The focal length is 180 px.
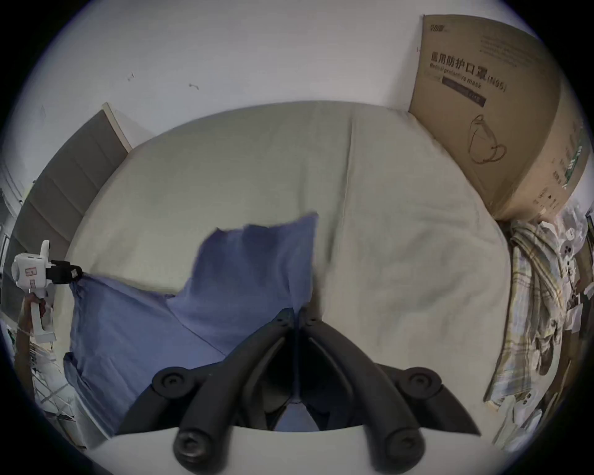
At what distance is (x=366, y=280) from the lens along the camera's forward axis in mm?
199

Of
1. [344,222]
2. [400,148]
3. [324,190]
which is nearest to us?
[344,222]

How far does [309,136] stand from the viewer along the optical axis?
1.251ft

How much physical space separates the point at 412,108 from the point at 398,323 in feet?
2.665

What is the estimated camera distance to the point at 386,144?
35.3 cm

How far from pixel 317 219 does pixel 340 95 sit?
63.5 centimetres

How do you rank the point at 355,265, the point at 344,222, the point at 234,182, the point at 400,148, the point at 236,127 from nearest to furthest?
the point at 355,265 → the point at 344,222 → the point at 234,182 → the point at 400,148 → the point at 236,127

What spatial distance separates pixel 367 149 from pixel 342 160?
0.083 metres

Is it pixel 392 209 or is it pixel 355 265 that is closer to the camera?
pixel 355 265

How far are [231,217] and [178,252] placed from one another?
4.14 inches

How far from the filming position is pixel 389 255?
0.213 meters

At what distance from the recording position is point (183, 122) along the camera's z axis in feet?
2.001

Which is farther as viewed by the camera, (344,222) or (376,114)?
(376,114)

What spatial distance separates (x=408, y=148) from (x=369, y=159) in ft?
0.479

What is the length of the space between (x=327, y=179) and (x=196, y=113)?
2.469ft

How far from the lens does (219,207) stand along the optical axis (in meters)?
0.279

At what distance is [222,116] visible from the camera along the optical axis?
0.557 meters

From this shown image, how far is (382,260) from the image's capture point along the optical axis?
21.0cm

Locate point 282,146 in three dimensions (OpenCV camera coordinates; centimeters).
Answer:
(-3.2, -20.7, 36.3)

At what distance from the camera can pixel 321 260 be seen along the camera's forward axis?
0.714 feet

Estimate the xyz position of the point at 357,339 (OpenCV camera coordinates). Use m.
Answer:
(0.067, 0.112, 0.165)

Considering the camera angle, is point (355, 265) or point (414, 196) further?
point (414, 196)

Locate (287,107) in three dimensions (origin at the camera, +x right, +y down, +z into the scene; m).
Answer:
(-0.034, -0.474, 0.523)
